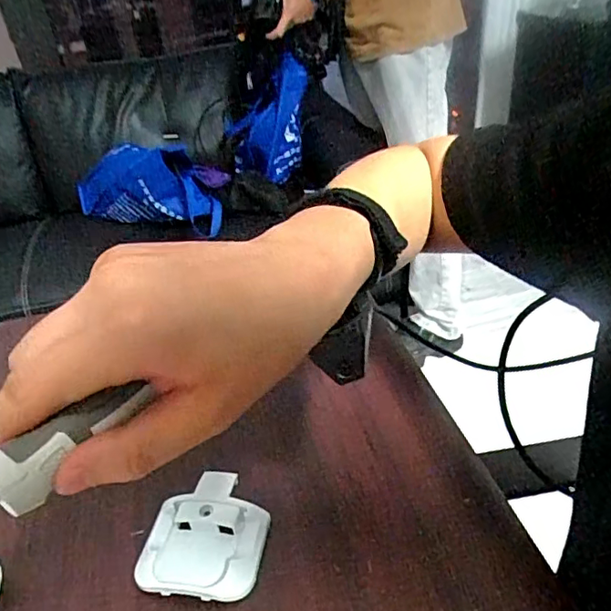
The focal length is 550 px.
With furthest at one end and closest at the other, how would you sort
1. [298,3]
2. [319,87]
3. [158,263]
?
[319,87] > [298,3] > [158,263]

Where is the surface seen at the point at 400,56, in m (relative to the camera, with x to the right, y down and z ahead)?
(0.212, -0.552, 1.229)

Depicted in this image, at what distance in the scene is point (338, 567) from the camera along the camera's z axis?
1.086 feet

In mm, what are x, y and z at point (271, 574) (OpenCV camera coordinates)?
(-20, 159, 328)

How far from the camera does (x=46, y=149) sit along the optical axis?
179.9 centimetres

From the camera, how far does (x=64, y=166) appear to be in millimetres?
1856

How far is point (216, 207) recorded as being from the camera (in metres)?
1.49

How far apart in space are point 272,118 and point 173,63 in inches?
11.37

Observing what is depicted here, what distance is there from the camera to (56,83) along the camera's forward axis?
5.527 feet

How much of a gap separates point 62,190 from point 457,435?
1845 millimetres

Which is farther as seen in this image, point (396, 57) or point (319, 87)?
point (319, 87)

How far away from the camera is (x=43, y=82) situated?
1729 mm

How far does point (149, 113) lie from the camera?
5.507 feet

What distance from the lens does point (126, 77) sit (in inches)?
57.28

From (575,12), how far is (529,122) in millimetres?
319

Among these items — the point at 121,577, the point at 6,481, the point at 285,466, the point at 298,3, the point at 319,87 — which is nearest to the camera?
the point at 6,481

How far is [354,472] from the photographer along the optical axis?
0.39 metres

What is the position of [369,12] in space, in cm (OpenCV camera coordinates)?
(13.6, -62.2, 117.4)

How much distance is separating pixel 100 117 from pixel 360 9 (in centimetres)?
91.1

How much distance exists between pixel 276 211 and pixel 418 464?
4.326 ft

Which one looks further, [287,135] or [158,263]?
[287,135]

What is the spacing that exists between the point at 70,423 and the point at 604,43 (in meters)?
1.75

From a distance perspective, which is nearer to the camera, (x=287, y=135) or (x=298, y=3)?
(x=298, y=3)
